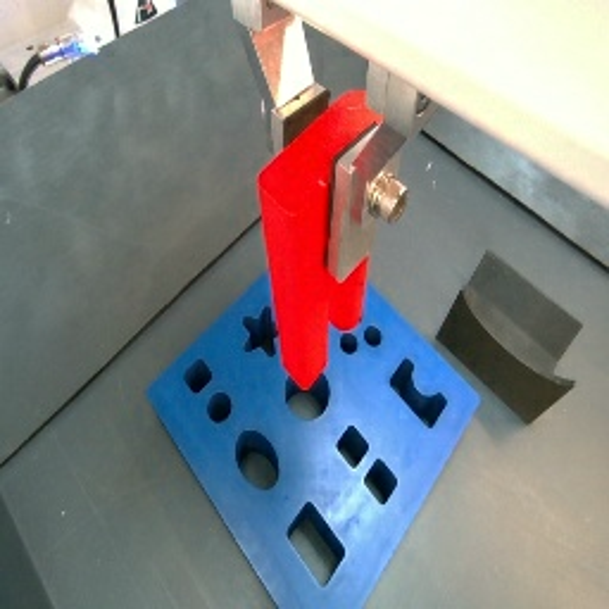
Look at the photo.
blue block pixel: x=262, y=455
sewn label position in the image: Not in this picture.
